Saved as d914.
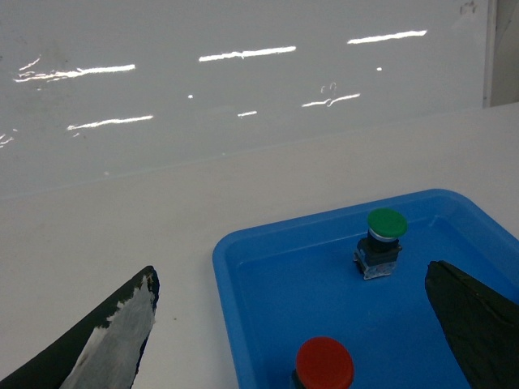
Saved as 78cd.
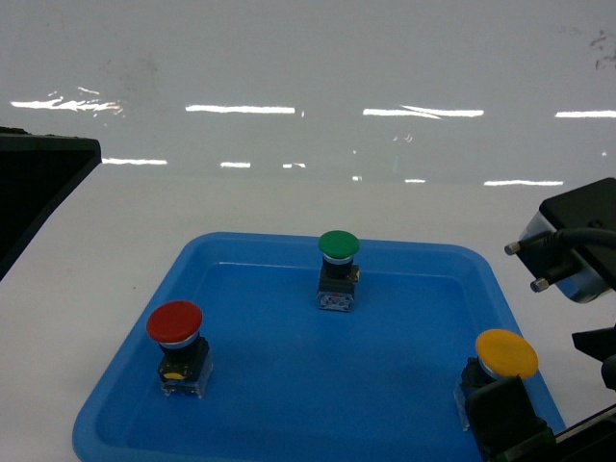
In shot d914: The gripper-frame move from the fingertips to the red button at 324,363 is 1 in right, 5 in down and 2 in forward.
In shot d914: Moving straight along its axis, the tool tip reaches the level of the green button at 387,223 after 7 in.
